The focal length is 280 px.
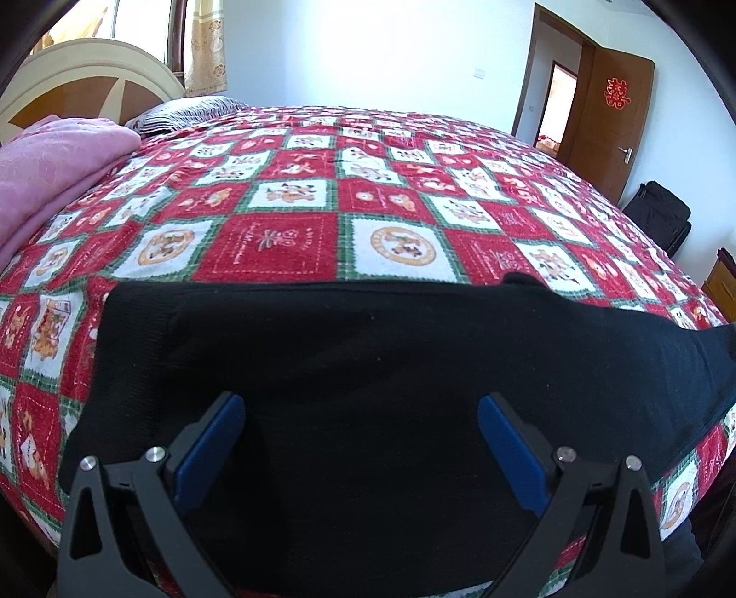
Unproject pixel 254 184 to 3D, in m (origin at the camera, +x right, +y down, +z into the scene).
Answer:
(-0.120, -0.147, 0.281)

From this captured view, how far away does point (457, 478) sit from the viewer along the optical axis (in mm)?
98

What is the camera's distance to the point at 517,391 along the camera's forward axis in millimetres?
123

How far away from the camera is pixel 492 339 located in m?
0.14

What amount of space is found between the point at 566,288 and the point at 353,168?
29.8 cm

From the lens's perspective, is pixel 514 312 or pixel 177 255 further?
pixel 177 255

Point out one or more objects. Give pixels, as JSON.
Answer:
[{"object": "pink blanket", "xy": [51, 175]}, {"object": "open door", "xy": [607, 120]}, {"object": "headboard", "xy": [88, 88]}]

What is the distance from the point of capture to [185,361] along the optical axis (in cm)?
10.5

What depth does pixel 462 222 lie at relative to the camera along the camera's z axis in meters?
0.27

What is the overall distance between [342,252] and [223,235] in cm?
9.9

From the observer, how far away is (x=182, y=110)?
0.72 m

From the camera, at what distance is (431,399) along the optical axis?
0.382 ft

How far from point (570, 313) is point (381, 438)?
15.6 centimetres

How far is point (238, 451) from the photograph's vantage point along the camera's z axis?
95 mm

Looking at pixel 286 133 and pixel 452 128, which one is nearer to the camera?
pixel 286 133

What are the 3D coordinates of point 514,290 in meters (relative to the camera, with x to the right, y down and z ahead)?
(0.100, -0.015, 0.162)

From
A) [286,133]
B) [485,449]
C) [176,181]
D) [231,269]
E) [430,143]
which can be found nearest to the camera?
[485,449]

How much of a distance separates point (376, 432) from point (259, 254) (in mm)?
144
